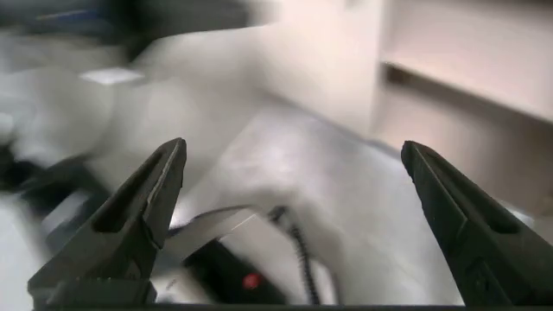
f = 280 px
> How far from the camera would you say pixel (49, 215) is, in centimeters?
48.6 cm
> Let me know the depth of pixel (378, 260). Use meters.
0.775 m
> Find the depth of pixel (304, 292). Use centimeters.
54.8 cm
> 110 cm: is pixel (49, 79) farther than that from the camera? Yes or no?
no
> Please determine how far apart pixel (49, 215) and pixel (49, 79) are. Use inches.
10.3 in
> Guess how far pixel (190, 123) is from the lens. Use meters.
0.848 m
